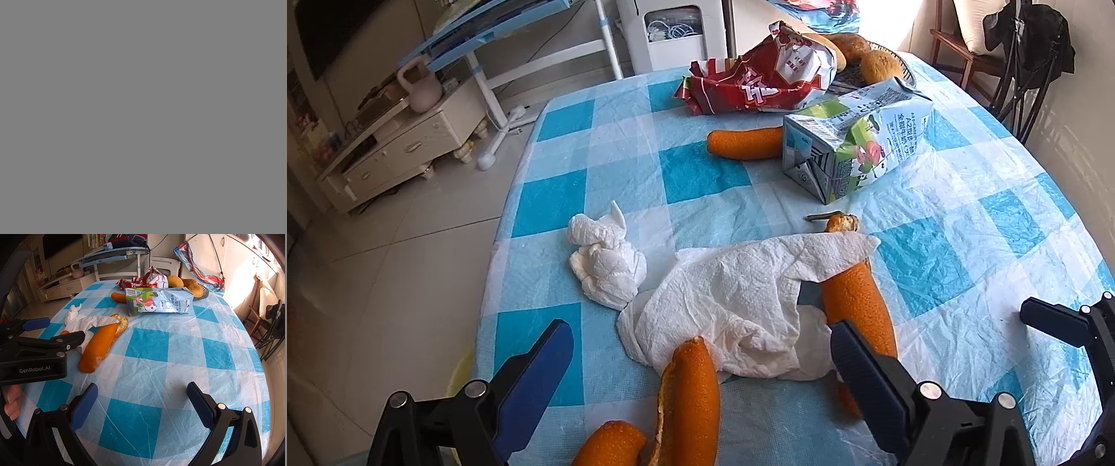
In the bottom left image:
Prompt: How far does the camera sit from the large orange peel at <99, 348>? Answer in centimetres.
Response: About 12.6 centimetres.

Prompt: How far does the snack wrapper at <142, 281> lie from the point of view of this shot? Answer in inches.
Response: About 9.4 inches.

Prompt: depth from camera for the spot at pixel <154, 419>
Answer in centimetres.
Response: About 9.4 centimetres.

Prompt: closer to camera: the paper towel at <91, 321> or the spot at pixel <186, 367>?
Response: The spot at pixel <186, 367>.

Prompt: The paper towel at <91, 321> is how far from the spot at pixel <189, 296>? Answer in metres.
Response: About 0.175 metres.

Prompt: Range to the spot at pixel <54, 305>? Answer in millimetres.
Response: About 1255 millimetres.

